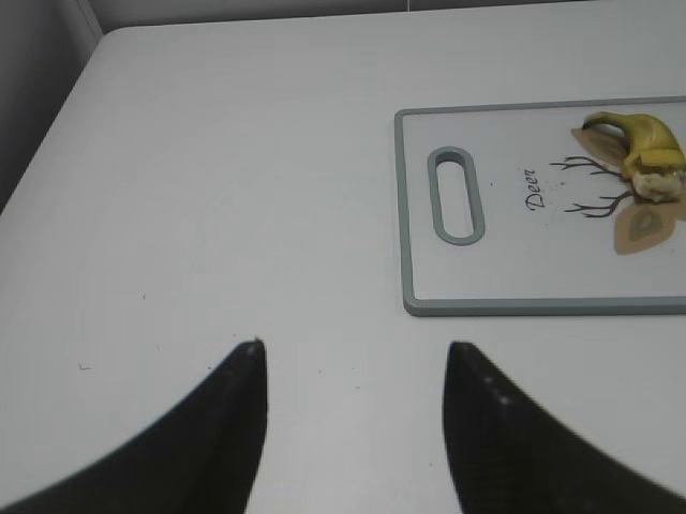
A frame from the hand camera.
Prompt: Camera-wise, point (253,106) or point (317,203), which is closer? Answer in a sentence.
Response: It's point (317,203).

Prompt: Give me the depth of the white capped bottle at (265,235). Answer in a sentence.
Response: I'd need a view that shows the white capped bottle, and this one doesn't.

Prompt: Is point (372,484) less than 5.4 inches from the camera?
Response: no

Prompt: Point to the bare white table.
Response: (215,214)

